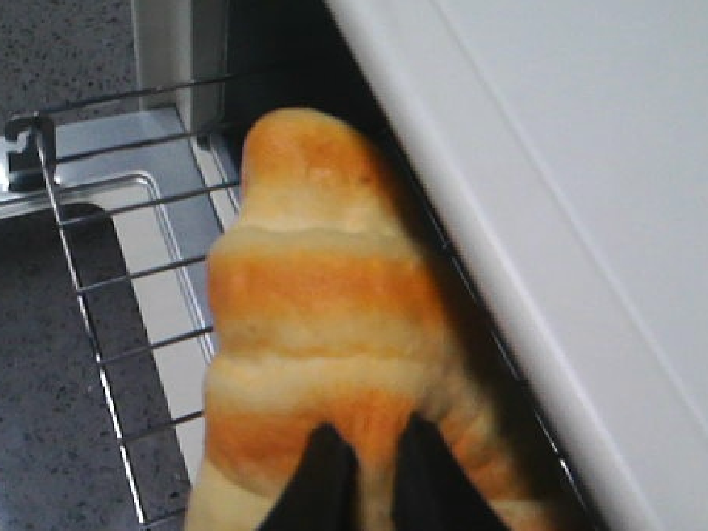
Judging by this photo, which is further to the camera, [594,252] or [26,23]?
[26,23]

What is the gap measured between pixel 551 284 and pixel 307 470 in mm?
39

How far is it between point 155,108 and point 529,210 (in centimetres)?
22.8

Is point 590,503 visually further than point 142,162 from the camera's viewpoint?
No

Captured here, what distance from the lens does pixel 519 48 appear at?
0.107m

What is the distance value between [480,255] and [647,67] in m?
0.043

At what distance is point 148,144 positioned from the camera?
28.4 cm

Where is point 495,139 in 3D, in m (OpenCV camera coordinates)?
(0.018, -0.016, 0.098)

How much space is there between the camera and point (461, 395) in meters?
0.117

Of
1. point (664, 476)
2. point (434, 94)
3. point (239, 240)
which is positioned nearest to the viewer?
point (664, 476)

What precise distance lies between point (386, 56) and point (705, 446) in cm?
6.2

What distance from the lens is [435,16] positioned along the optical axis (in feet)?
0.357

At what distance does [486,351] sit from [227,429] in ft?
0.140

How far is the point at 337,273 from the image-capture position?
0.120 m

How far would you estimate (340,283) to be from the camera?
0.120 meters

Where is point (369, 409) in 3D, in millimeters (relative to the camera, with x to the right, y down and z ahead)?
(2, 21, 109)

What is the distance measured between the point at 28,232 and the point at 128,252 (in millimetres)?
43

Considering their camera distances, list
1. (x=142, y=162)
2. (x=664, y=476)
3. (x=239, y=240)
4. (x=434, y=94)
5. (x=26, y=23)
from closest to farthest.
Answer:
(x=664, y=476) < (x=434, y=94) < (x=239, y=240) < (x=142, y=162) < (x=26, y=23)

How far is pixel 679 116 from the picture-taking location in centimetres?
10.6

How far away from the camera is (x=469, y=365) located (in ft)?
0.391

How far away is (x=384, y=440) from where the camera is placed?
10.7cm

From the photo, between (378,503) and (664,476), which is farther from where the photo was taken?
(378,503)

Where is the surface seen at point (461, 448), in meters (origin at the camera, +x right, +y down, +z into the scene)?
(0.017, 0.028, 0.115)
